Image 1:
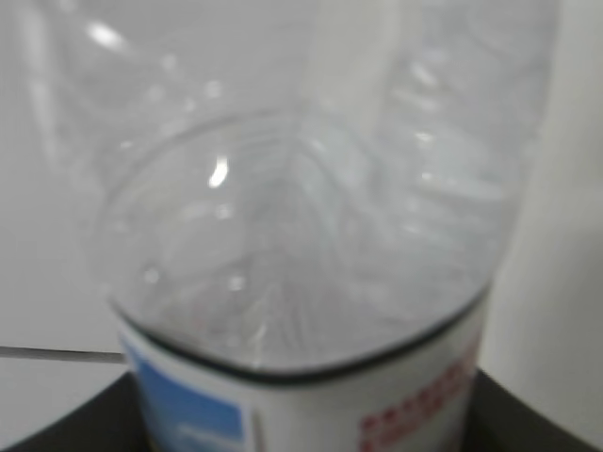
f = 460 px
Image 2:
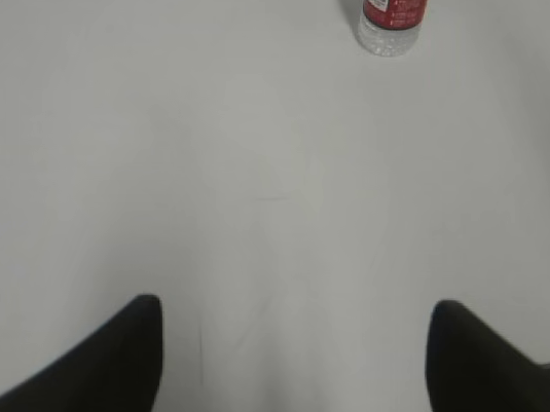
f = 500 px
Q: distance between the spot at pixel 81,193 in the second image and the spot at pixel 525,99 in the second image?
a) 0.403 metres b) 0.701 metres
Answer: a) 0.403 metres
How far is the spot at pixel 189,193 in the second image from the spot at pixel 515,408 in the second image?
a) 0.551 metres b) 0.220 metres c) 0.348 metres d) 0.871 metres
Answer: c) 0.348 metres
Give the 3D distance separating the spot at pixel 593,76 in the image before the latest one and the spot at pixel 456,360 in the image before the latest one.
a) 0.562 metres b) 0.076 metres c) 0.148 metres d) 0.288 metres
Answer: c) 0.148 metres
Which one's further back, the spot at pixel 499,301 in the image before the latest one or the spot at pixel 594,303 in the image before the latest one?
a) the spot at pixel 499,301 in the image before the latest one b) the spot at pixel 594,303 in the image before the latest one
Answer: a) the spot at pixel 499,301 in the image before the latest one
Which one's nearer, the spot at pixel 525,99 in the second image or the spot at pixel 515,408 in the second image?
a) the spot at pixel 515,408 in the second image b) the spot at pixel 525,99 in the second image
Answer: a) the spot at pixel 515,408 in the second image
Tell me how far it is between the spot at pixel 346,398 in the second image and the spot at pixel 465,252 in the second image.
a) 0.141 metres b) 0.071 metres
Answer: a) 0.141 metres
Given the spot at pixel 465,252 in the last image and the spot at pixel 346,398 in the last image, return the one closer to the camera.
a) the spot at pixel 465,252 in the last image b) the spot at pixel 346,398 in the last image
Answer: b) the spot at pixel 346,398 in the last image
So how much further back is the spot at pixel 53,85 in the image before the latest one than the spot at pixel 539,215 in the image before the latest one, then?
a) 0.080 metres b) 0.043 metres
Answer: a) 0.080 metres
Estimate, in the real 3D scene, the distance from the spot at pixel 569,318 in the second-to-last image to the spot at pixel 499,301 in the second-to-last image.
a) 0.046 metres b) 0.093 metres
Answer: a) 0.046 metres
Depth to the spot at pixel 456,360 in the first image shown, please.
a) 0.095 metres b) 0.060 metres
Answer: a) 0.095 metres
